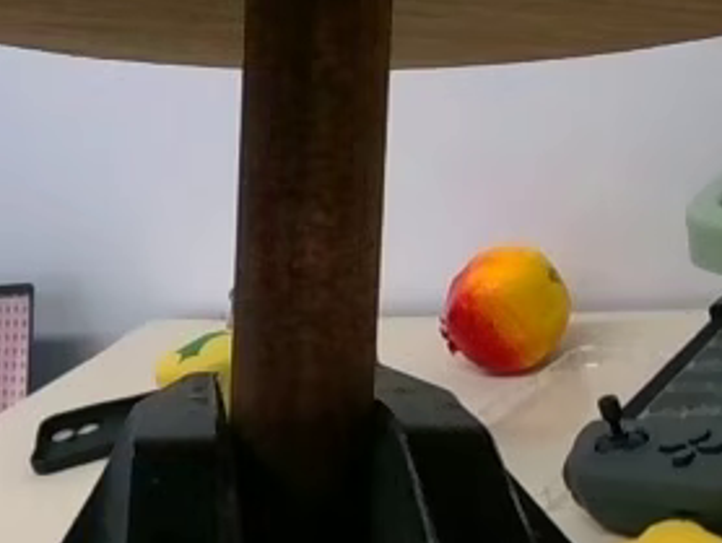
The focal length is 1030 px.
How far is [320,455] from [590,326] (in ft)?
1.918

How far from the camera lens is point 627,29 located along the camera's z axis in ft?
0.357

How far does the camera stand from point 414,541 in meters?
0.072

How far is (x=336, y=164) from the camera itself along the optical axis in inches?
3.19

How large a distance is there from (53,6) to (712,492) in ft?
1.145

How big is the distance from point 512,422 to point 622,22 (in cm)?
46.2

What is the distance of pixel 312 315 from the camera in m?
0.081

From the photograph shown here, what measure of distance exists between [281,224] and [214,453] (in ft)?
0.061

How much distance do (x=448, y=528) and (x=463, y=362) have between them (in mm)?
582

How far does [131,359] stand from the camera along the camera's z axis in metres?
0.840

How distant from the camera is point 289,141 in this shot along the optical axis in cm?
8.0

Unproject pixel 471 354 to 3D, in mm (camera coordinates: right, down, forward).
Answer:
(63, 50, 621)

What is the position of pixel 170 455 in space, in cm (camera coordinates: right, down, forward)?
(-1.4, 1.4, 7.5)

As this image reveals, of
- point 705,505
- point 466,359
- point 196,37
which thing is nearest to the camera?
point 196,37

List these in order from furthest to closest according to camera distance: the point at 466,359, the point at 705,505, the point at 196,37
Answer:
the point at 466,359, the point at 705,505, the point at 196,37

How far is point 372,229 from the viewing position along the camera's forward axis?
0.276 ft

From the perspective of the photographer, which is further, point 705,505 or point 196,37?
point 705,505

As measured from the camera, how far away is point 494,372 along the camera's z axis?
0.622m

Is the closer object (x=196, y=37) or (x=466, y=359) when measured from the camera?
(x=196, y=37)

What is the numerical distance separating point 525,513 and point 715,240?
0.233 metres

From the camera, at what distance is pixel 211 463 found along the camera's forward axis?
7.5 centimetres

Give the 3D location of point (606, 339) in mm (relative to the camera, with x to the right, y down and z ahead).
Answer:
(139, 40, 625)
